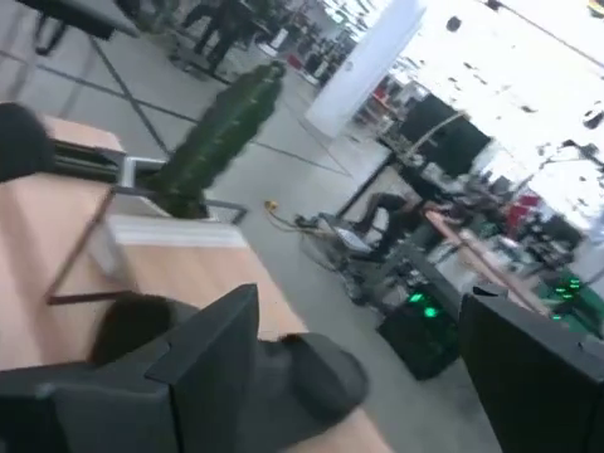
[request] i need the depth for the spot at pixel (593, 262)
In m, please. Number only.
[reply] 3.39
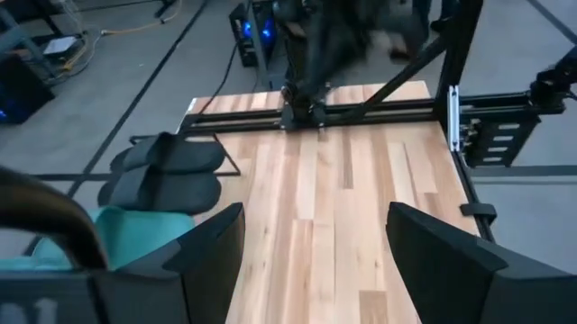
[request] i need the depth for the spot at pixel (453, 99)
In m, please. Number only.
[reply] 0.70
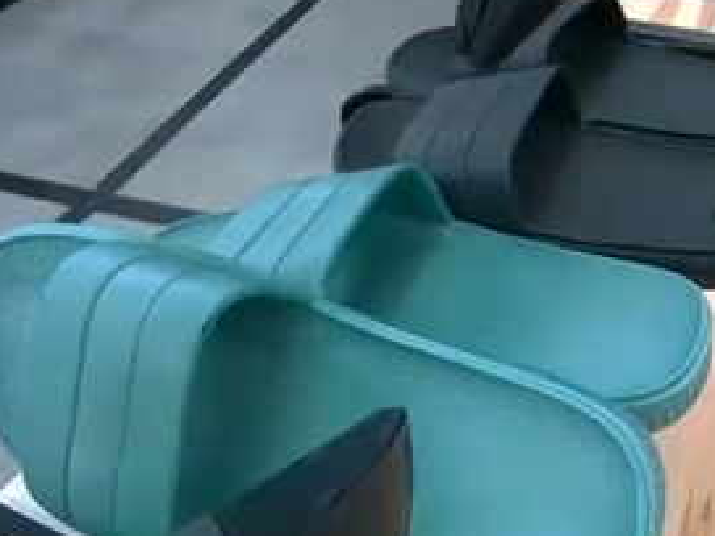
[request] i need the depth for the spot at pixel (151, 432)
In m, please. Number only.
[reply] 0.28
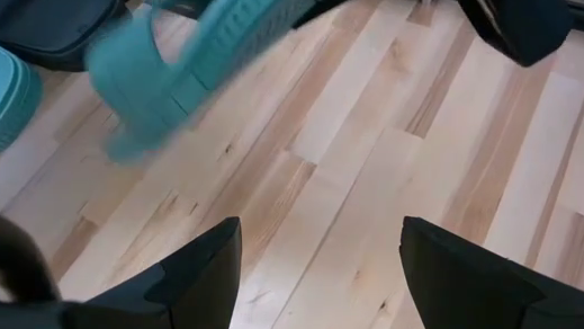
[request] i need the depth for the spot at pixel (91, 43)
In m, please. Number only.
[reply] 0.29
